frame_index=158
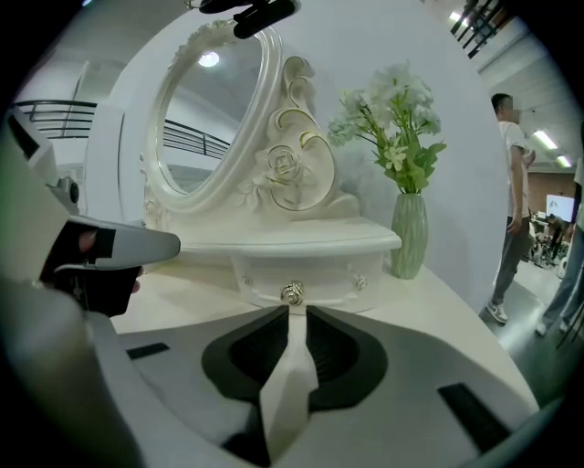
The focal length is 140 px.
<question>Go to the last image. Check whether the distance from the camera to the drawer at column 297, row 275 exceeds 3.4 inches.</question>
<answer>Yes.</answer>
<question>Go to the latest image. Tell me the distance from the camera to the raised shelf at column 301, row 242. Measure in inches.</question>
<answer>4.1 inches.</answer>
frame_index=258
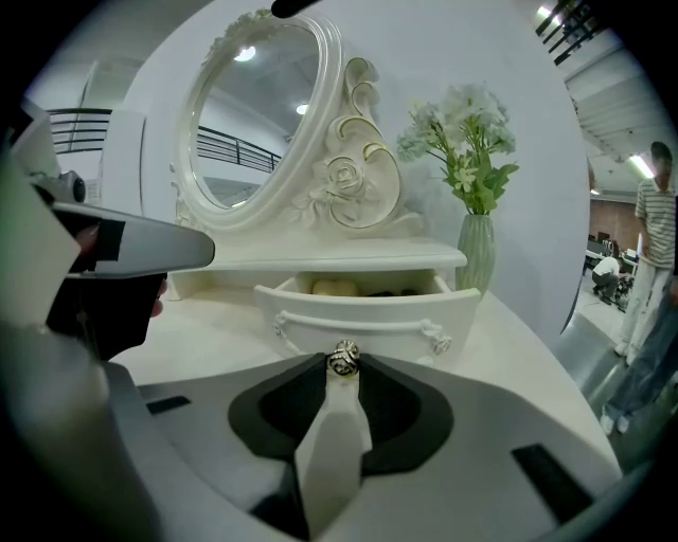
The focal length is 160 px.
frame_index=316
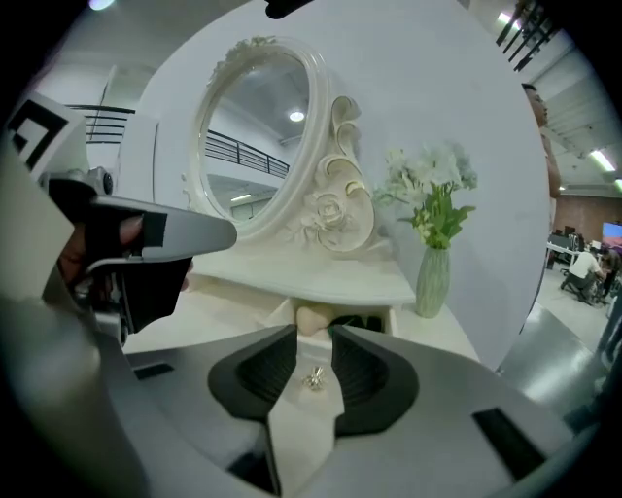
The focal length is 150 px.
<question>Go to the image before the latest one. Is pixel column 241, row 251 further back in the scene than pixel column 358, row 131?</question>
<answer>Yes.</answer>
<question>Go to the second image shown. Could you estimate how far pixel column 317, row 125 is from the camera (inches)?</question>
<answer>7.8 inches.</answer>
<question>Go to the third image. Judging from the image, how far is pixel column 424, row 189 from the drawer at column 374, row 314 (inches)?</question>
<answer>6.4 inches.</answer>
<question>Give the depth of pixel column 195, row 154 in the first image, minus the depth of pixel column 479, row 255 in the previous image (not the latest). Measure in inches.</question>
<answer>117.0 inches.</answer>
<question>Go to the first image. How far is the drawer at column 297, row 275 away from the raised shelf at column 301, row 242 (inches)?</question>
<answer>1.4 inches.</answer>
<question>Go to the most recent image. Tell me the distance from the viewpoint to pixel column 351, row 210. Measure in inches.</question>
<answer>10.5 inches.</answer>
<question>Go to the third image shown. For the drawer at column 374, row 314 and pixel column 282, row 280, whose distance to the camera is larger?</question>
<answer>Pixel column 282, row 280.</answer>
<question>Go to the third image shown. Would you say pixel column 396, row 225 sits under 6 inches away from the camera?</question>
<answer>No.</answer>
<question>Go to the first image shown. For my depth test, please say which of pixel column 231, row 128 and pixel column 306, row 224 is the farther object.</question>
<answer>Pixel column 231, row 128.</answer>
